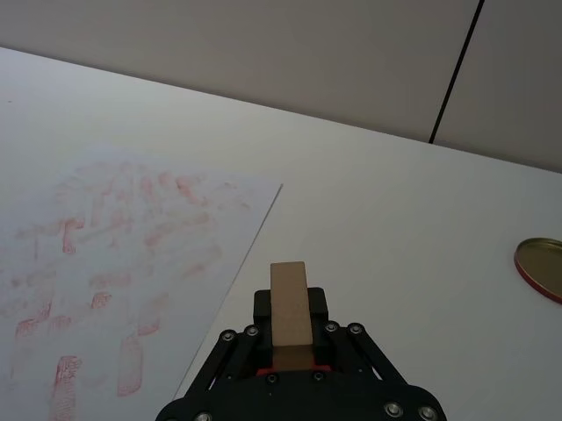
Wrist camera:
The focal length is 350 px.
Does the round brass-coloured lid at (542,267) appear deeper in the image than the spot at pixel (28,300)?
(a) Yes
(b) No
(a)

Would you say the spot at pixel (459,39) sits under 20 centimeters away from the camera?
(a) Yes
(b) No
(b)

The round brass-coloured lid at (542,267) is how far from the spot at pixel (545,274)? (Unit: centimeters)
0.6 centimeters.

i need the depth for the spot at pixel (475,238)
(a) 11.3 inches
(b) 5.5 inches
(a)

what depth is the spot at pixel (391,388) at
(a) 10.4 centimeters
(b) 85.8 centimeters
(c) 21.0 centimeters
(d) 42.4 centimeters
(a)

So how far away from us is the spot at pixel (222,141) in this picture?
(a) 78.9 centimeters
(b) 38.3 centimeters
(b)

